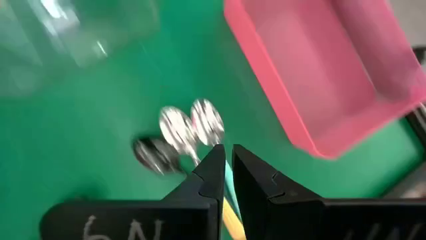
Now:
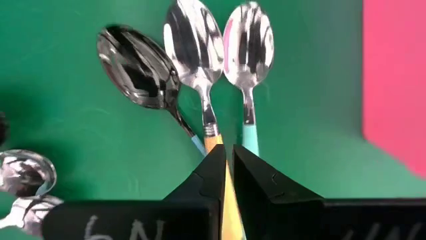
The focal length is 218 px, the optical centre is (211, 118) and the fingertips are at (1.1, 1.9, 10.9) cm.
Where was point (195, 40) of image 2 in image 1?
[177, 124]
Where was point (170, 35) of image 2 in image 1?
[165, 126]
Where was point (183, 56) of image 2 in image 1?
[174, 135]
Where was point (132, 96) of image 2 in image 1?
[155, 168]
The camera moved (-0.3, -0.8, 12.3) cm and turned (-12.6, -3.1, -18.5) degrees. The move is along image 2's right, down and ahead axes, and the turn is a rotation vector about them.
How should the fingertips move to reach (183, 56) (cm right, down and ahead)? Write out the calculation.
In image 1: (174, 135)
Lens distortion: small
Corrected for the turn = (174, 135) rotated by (12.6, 3.1, 18.5) degrees = (190, 77)
Parallax in y = 77 - 56 = 21 px
Pixels from centre = 77 - 118 = -41 px
Depth = (focal length · move down - pixels from centre · move ahead) / parallax = (218 · (-0.8) - (-41) · 12.3) / 21 = (-174.4 - (-504.3)) / 21 = 329.9 / 21 = 15.7 cm
Right of the camera = (x - centre x) · depth / focal length = (183 - 211) · 15.7 / 218 = -2.0 cm
Down from the camera = (y - centre y) · depth / focal length = (56 - 118) · 15.7 / 218 = -4.5 cm
From the fingertips = (right, down, depth) - fingertips = (-2.0, -4.5, 15.7) - (1.1, 1.9, 10.9) = (-3.1, -6.4, 4.8) cm
Between the fingers? no
